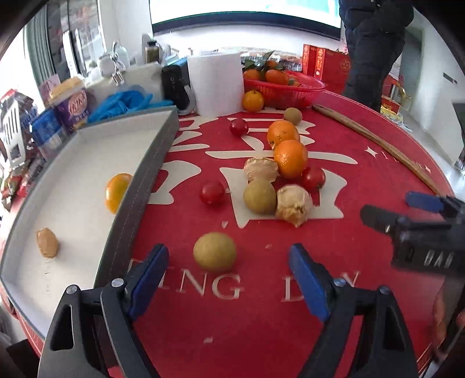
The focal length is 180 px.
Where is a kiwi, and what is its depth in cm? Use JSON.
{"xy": [260, 198], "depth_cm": 12.8}
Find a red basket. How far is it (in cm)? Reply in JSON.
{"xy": [278, 96], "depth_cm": 23.9}
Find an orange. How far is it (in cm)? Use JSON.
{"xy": [291, 156], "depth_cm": 14.3}
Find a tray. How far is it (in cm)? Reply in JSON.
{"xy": [123, 141], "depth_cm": 22.6}
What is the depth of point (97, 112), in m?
0.226
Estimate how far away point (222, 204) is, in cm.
15.0
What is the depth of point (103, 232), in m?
0.132
